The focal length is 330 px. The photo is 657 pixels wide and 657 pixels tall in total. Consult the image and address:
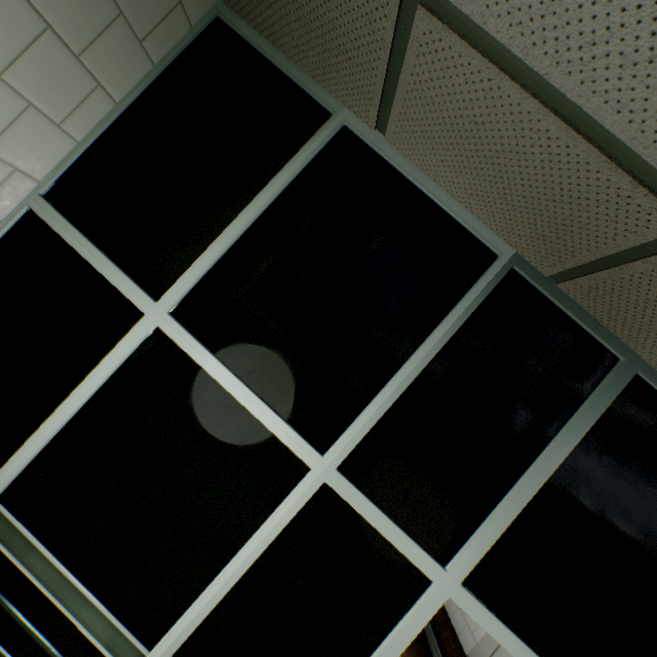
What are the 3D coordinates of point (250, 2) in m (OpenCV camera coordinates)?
(-0.33, -1.39, 1.40)

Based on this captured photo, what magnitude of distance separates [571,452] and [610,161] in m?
1.16

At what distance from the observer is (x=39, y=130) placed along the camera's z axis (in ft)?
4.42

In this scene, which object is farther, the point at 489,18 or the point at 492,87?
the point at 492,87

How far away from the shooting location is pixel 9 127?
4.15ft

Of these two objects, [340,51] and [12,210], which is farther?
[12,210]

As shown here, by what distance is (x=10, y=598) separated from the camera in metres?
1.40

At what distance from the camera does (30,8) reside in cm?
108

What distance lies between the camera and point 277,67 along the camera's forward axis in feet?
5.06

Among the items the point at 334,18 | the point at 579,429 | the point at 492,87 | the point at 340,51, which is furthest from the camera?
the point at 579,429

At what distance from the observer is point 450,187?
1.43m

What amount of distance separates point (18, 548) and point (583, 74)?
2.54 metres

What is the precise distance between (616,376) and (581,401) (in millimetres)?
178

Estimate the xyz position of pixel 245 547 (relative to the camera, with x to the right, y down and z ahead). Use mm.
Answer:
(-347, 921, 1381)

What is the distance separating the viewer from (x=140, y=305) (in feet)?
4.76

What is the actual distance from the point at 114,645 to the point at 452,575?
1.44 meters

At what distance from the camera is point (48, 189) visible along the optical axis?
59.7 inches

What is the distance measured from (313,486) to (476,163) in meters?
1.43

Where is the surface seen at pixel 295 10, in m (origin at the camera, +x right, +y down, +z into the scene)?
(-0.13, -1.21, 1.26)

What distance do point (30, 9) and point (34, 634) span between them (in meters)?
2.37

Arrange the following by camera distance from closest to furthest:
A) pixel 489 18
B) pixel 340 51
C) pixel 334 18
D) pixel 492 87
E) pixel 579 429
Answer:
pixel 489 18, pixel 492 87, pixel 334 18, pixel 340 51, pixel 579 429

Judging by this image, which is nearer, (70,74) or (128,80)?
(70,74)

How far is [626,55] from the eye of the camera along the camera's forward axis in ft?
2.26
